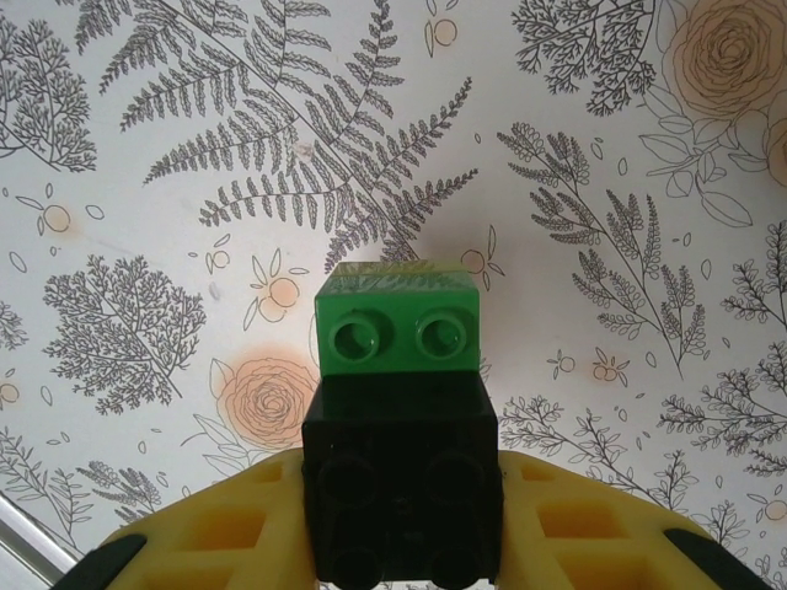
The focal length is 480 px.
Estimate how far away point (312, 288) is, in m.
0.169
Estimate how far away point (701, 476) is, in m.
0.186
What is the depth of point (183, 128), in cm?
15.6
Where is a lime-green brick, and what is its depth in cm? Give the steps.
Location: (389, 316)
Endpoints: (317, 319), (479, 314)
Apparent size = √((479 − 317)² + (319 − 314)²) = 162 px
Physical size ≈ 3.0 cm
Depth = focal length × physical size / apparent size = 480 × 3.0 / 162 = 8.9 cm
